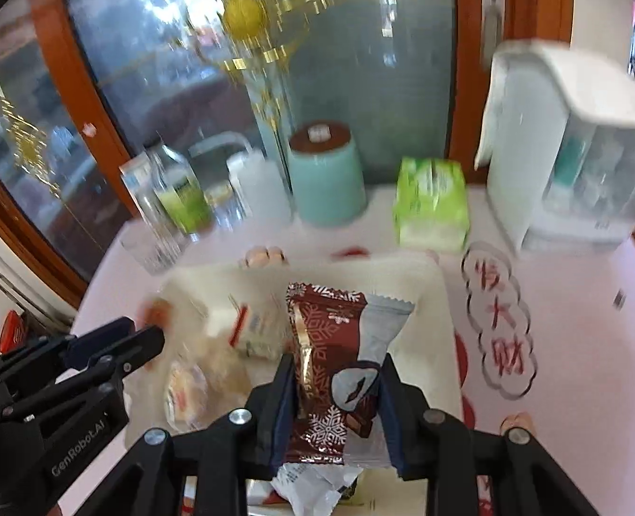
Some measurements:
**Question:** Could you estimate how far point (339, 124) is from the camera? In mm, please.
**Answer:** About 387mm from the camera.

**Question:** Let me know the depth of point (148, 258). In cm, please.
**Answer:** About 45.0cm.

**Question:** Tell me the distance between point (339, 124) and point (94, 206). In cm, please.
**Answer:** Estimated: 142.2cm.

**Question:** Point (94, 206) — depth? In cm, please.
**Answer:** Depth: 116.2cm.

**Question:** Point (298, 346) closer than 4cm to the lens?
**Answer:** no

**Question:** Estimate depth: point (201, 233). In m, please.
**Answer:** Point (201, 233) sits about 0.490m away.

